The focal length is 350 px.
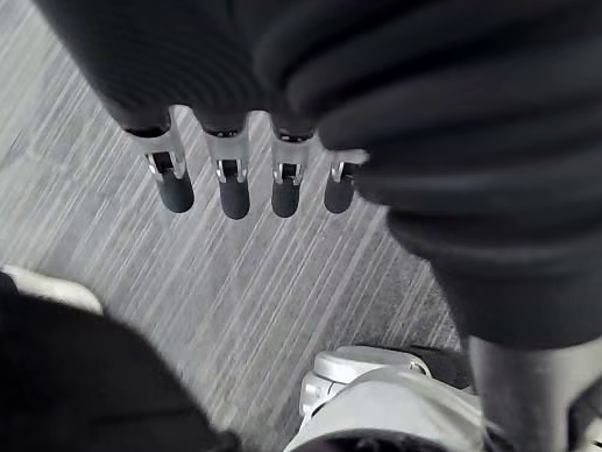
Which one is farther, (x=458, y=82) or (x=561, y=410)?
(x=561, y=410)

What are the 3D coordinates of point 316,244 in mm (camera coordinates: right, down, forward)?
(29, 35, 653)

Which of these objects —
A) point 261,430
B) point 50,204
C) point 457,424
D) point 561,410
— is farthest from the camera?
point 50,204

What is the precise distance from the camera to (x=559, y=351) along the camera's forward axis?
2.67 inches

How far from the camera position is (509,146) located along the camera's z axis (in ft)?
0.174

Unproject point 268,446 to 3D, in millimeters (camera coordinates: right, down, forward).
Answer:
(-57, 388, 597)

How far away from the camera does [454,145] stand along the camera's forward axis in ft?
0.187

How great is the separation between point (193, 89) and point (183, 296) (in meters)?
0.660

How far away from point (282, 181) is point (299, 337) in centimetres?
48.7

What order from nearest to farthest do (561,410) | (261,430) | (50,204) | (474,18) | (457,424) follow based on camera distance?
(474,18), (561,410), (457,424), (261,430), (50,204)

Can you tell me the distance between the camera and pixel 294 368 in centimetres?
61.5

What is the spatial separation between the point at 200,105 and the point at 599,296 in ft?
0.301

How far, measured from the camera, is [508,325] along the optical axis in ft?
0.227

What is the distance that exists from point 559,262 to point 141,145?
0.433 ft

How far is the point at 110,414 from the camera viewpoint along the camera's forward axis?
2.92 inches

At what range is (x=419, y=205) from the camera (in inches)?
2.60

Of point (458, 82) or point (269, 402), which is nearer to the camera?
point (458, 82)

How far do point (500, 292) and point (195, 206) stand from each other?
703 millimetres

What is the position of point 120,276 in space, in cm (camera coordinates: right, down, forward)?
(-36.2, 10.4, 72.2)

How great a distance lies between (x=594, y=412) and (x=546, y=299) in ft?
0.125

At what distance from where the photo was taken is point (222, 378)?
637mm

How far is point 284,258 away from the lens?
0.661 meters

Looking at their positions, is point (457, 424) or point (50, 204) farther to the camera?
point (50, 204)
